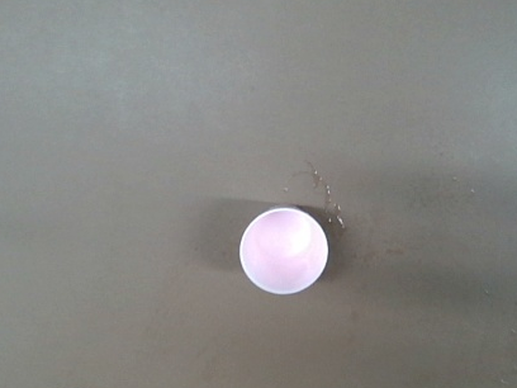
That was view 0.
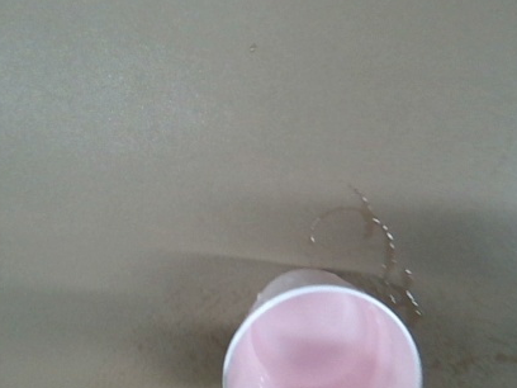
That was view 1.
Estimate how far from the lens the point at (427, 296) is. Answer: Looks like 267 mm.
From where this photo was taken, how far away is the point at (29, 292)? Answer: Its depth is about 271 mm.
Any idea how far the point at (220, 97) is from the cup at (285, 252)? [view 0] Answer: About 166 mm.
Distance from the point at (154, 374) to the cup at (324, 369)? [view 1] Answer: Straight line: 97 mm.
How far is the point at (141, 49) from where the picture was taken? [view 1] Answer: Roughly 262 mm.
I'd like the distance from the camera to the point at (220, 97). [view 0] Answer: Around 493 mm.
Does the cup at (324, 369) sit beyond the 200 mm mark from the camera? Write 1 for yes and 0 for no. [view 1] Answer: 1
